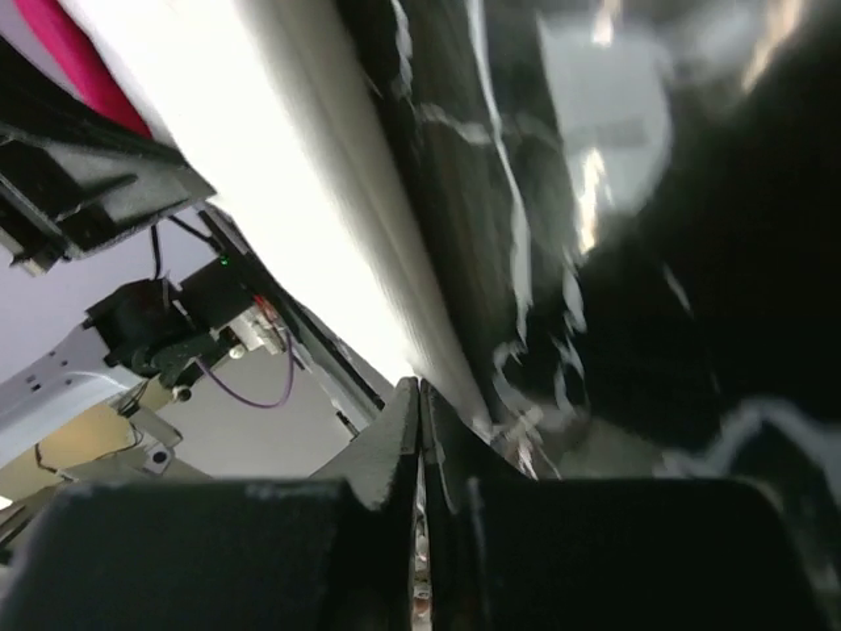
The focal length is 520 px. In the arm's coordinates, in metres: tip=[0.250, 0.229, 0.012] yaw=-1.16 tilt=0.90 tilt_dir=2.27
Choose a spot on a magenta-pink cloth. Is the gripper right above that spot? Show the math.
Magenta-pink cloth: at (54, 26)
Going straight down, the gripper lands at: (440, 371)
Offset right in the picture: about -0.411 m
Offset up in the picture: about -0.088 m (measured in the arm's xy plane; from this camera angle, the point appears above the landing spot)
Picture right, in the arm's axes = (cos(yaw), sin(yaw)) = (cos(-1.16), sin(-1.16)) = (0.399, -0.917)
Picture up, in the arm's axes = (-sin(yaw), cos(yaw)) = (0.917, 0.399)
Move = offset right * picture right + offset up * picture up = -0.411 * (0.399, -0.917) + (-0.088) * (0.917, 0.399) = (-0.245, 0.342) m
Target = tip + move = (0.250, 0.229) + (-0.245, 0.342) = (0.005, 0.571) m
Distance to move = sqrt((-0.245)^2 + 0.342^2) = 0.421 m
Lined up (within 0.02 m)? 0.421 >= 0.02, so no
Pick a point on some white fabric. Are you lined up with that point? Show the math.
White fabric: at (291, 115)
Going straight down, the gripper lands at: (440, 371)
Offset right in the picture: about -0.027 m
Offset up in the picture: about 0.081 m
Picture right, in the arm's axes = (cos(yaw), sin(yaw)) = (cos(-1.16), sin(-1.16)) = (0.399, -0.917)
Picture up, in the arm's axes = (-sin(yaw), cos(yaw)) = (0.917, 0.399)
Move = offset right * picture right + offset up * picture up = -0.027 * (0.399, -0.917) + 0.081 * (0.917, 0.399) = (0.064, 0.057) m
Target = tip + move = (0.250, 0.229) + (0.064, 0.057) = (0.314, 0.286) m
Distance to move = sqrt(0.064^2 + 0.057^2) = 0.086 m
Lined up (within 0.02 m)? 0.086 >= 0.02, so no
